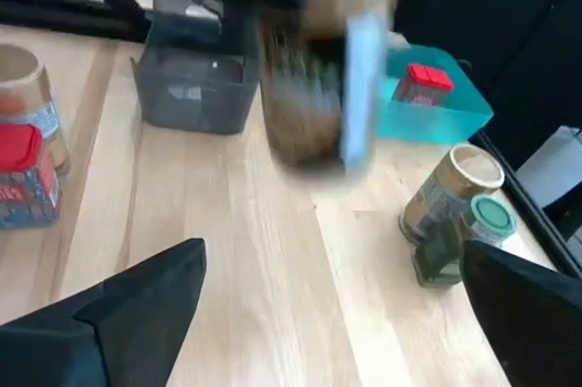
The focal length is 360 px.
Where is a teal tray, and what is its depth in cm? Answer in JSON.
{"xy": [445, 123], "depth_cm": 51.6}
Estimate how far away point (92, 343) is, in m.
0.057
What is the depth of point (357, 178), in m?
0.455
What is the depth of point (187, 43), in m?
0.517
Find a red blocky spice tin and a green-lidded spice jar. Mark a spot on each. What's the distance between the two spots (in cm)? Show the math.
Red blocky spice tin: at (2, 185), depth: about 26.5 cm
Green-lidded spice jar: at (486, 223), depth: about 30.1 cm
Offset across the image: about 38.3 cm
Depth offset = 30.1 - 26.5 = 3.6 cm
Total distance = sqrt(offset across the image^2 + depth offset^2) = sqrt(38.3^2 + 3.6^2) = 38.5 cm
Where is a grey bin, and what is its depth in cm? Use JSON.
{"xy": [178, 58], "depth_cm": 51.3}
